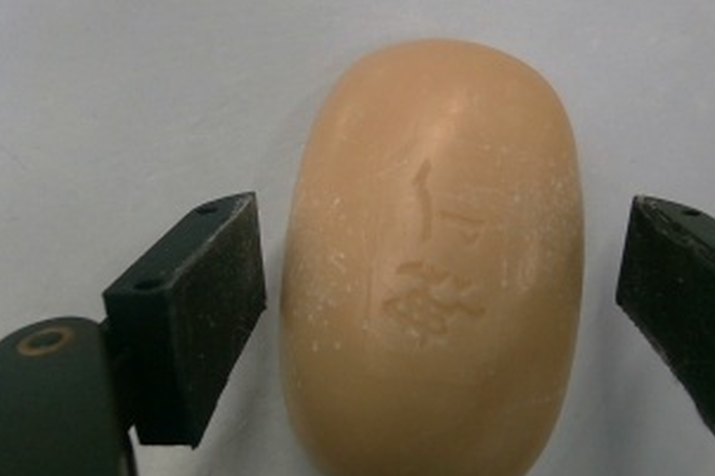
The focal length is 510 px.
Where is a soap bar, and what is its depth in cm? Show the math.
Pixel: (436, 247)
Edge pixels: (285, 272), (581, 272)
Span in the image = 581 - 285 = 296 px
True span ~ 5.2 cm
Distance from the camera = focal length * true span / span in the image = 510 * 5.2 / 296 = 9.0 cm
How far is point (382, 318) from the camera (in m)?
0.08
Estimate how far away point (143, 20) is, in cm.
12.3
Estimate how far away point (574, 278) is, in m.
0.09
